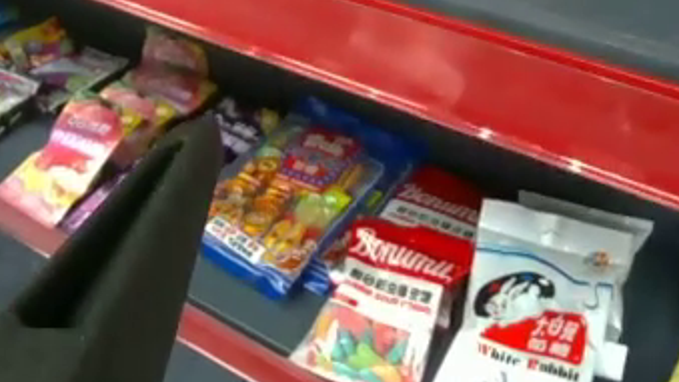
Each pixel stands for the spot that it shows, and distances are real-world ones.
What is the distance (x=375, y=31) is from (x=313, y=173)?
48.8 centimetres

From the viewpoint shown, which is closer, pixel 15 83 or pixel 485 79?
pixel 485 79

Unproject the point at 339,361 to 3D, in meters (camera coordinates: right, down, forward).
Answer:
(0.003, 0.153, 0.605)

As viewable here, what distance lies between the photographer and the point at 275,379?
64.1 centimetres

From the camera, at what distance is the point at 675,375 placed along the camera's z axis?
22.16 inches

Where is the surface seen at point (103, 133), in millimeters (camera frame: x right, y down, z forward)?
(-277, -70, 824)

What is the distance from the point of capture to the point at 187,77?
92.8 centimetres

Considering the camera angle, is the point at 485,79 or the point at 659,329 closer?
the point at 485,79

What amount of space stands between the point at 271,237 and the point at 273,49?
416mm

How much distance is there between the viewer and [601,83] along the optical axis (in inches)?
8.34

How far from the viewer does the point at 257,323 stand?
2.164ft

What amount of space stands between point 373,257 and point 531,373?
0.600 feet

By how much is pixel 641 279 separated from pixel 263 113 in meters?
0.486

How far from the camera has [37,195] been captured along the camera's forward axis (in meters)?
0.807

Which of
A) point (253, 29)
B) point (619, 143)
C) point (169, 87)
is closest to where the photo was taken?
point (619, 143)

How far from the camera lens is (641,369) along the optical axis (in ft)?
1.906

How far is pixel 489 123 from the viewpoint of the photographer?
238 millimetres

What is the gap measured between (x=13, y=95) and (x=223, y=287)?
433 mm

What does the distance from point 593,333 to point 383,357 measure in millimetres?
185

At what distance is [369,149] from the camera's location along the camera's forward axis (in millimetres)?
758

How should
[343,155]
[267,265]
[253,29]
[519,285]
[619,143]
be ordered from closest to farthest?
[619,143] < [253,29] < [519,285] < [267,265] < [343,155]

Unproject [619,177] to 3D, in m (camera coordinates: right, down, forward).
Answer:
(0.096, -0.005, 0.217)

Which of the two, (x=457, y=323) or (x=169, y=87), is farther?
(x=169, y=87)
